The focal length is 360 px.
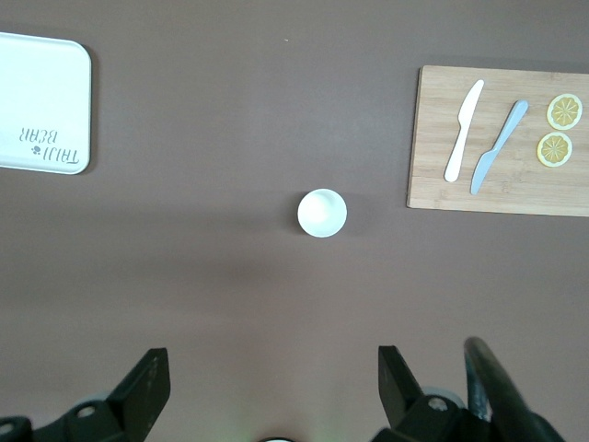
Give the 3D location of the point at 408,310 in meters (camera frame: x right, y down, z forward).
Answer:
(0.210, 0.166, 0.669)

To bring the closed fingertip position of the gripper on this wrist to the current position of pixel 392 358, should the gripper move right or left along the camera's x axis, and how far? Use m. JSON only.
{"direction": "right", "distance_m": 0.047}

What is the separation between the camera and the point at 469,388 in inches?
4.33

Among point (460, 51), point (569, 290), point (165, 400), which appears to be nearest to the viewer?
point (165, 400)

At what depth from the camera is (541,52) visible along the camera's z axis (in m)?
0.59

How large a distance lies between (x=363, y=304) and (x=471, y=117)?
37.8 centimetres

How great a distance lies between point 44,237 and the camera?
0.65 metres

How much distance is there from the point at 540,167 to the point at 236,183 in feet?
1.74

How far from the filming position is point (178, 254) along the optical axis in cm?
65.1

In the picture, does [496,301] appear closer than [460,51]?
No

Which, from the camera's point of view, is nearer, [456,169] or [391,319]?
[456,169]

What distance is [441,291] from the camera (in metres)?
0.66

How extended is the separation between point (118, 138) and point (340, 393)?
24.80 inches

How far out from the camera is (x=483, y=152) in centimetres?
60.6

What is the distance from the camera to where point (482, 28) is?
23.21 inches

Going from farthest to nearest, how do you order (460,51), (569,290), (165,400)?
(569,290), (460,51), (165,400)

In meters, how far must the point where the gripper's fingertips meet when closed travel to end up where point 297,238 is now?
0.48

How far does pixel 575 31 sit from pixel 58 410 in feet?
3.84

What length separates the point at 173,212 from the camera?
2.096 feet

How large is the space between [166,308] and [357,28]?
1.973ft

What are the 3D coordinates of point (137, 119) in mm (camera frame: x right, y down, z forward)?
(-275, -179, 613)

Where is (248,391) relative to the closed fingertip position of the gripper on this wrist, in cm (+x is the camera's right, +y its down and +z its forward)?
(-8.4, 27.2, 53.1)

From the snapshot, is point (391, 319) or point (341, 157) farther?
point (391, 319)

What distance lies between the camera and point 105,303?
0.67 metres

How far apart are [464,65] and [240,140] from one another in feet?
1.32

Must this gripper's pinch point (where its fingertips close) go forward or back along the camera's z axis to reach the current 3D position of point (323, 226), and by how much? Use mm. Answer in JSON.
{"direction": "forward", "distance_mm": 424}

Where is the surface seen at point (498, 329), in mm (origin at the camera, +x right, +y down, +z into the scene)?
(385, 204, 674)
